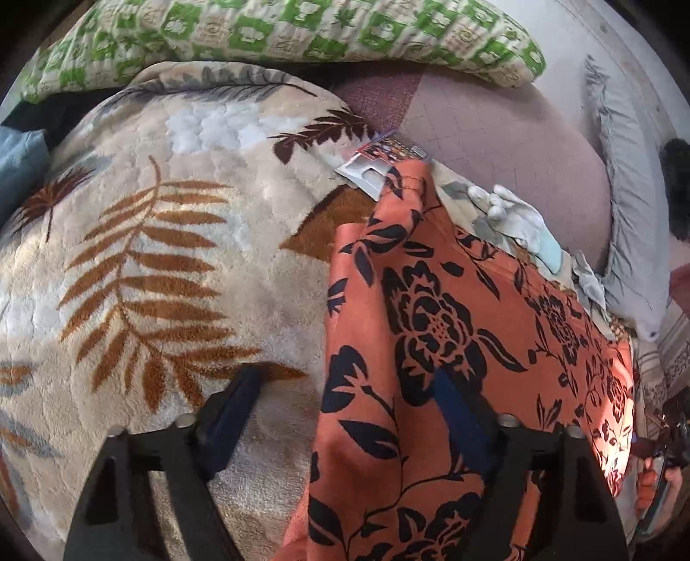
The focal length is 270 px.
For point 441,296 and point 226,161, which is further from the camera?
point 226,161

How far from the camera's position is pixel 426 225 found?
0.520ft

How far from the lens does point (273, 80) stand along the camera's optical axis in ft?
0.656

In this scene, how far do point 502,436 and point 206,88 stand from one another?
356 mm

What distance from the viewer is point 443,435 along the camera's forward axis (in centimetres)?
10.8

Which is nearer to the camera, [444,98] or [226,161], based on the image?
[226,161]

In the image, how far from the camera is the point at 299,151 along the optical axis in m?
0.197

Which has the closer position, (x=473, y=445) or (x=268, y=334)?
(x=473, y=445)

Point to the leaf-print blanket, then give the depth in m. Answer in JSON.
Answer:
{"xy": [181, 258], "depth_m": 0.128}

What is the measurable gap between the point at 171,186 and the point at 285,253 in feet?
0.337

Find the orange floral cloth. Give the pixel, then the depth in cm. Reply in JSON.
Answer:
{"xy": [431, 327], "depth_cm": 13.3}

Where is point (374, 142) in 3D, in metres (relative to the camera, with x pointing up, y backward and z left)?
(0.156, -0.234, -0.030)

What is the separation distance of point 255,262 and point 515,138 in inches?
13.96

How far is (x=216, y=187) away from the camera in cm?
16.0

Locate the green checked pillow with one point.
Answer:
[301, 34]

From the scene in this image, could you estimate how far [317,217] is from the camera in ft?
0.578

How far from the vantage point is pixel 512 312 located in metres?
0.168

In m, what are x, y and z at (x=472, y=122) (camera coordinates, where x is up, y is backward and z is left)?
(0.217, -0.250, -0.161)

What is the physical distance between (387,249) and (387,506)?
12.1cm

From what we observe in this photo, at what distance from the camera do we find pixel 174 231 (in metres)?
0.134
